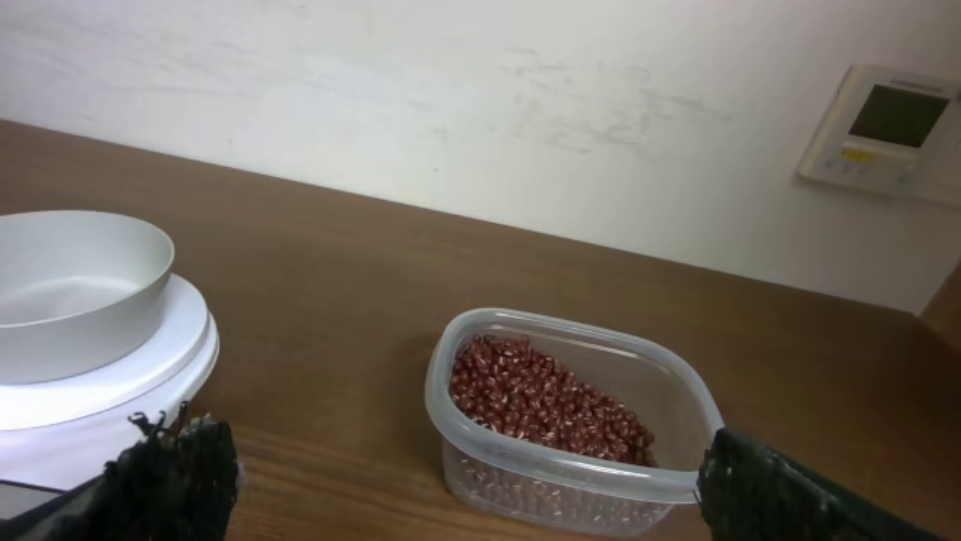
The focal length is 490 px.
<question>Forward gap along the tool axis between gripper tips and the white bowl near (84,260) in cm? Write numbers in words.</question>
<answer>Twenty-one centimetres.</answer>
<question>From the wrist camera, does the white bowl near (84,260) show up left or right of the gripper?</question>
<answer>Left.</answer>
